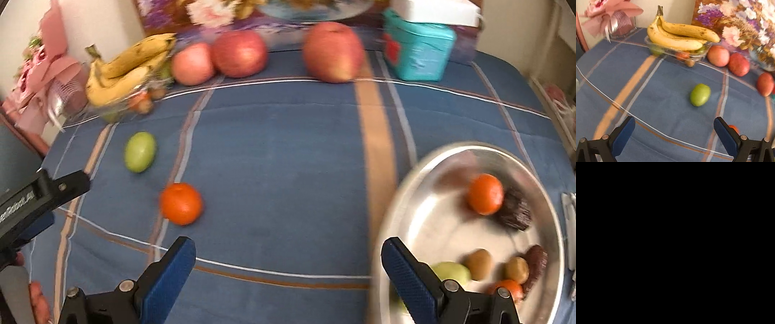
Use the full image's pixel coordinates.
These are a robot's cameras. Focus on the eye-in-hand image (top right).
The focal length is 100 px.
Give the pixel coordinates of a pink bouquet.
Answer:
[610,12]

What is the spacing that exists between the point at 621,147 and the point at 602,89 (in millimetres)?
208

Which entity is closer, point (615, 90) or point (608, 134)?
point (608, 134)

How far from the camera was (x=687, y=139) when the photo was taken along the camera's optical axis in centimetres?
15.3

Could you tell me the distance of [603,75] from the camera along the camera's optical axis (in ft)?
0.748

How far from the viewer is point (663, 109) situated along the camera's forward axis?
7.31 inches

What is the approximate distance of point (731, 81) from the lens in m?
0.244

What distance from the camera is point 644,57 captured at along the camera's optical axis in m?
0.279

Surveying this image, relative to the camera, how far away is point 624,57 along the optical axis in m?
0.277

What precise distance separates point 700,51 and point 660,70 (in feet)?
0.381

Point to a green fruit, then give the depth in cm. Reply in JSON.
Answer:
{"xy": [700, 94], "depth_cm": 18.0}

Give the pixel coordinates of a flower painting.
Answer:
(749, 14)

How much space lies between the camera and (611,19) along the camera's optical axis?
0.246 meters

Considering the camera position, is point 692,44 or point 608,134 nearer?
point 608,134

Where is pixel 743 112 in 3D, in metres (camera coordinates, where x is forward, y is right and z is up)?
(0.188, 0.175, -0.075)

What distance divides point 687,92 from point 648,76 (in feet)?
0.347

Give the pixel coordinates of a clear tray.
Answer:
[656, 48]

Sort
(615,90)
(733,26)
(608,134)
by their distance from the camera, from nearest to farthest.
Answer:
1. (608,134)
2. (615,90)
3. (733,26)

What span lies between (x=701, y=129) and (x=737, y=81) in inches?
7.52

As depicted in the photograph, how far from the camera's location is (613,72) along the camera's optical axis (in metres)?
0.236

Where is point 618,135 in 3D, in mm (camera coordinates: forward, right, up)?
(60, -49, -45)
